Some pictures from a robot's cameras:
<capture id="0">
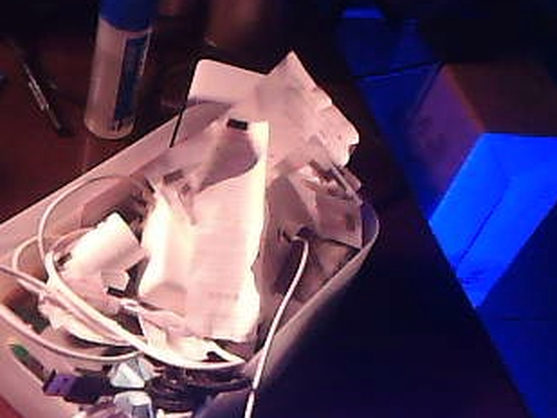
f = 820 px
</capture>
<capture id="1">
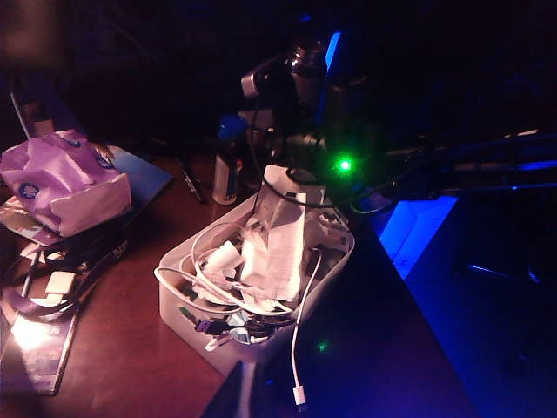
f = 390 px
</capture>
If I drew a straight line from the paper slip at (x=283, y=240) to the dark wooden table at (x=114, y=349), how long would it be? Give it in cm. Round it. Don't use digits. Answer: twenty-two centimetres
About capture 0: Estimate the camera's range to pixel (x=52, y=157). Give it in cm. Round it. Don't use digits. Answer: fifty-nine centimetres
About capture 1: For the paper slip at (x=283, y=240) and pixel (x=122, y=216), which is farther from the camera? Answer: pixel (x=122, y=216)
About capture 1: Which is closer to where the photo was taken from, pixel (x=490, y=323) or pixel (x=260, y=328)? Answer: pixel (x=260, y=328)
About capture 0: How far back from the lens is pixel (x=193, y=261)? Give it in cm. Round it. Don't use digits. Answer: forty-seven centimetres
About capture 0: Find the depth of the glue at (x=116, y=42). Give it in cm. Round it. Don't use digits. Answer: fifty-five centimetres
